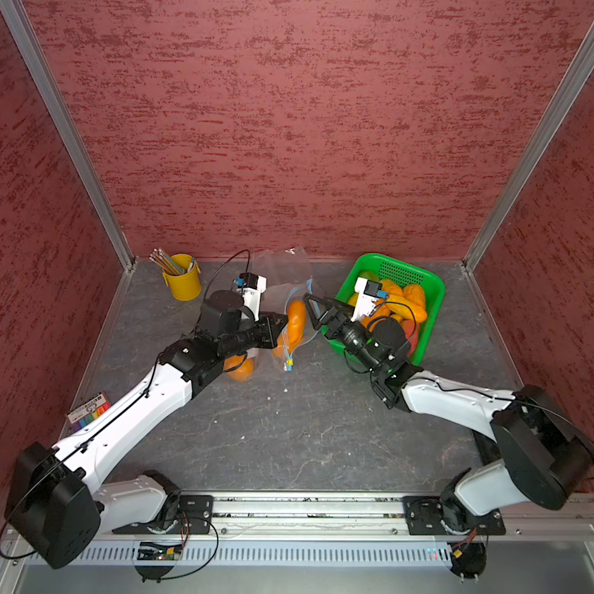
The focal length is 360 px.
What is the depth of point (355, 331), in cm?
71.5
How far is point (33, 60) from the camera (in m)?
0.777
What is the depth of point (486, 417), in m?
0.488
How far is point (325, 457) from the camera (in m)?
0.833
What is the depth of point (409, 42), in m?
0.760
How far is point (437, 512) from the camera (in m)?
0.754
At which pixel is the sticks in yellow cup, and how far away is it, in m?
(157, 255), 0.998 m
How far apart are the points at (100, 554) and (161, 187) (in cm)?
89.0
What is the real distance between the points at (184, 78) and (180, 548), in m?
1.008
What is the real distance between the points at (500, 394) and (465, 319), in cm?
63.8
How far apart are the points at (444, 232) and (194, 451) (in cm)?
98.7
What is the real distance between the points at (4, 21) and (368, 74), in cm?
75.3
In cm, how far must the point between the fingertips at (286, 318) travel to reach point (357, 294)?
15.8
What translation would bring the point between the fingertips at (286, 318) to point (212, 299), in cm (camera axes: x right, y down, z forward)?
-12.2, -4.3, -18.3
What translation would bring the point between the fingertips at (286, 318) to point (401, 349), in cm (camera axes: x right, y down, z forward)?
19.7, 4.4, -14.9
